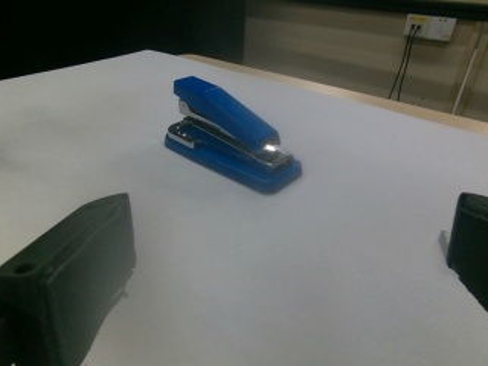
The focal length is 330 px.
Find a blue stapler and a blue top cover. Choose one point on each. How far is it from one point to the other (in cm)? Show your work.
Blue stapler: pixel (221, 136), depth ≈ 28.3 cm
Blue top cover: pixel (212, 102), depth ≈ 27.5 cm
Gap in the image plane ≈ 2.8 cm
Depth gap = 28.3 − 27.5 = 0.8 cm
Total distance = √(gap in the image plane² + depth gap²) = √(2.8² + 0.8²) = 2.9 cm
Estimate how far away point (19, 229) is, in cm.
21.6
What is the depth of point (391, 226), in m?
0.226
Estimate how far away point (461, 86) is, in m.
1.283
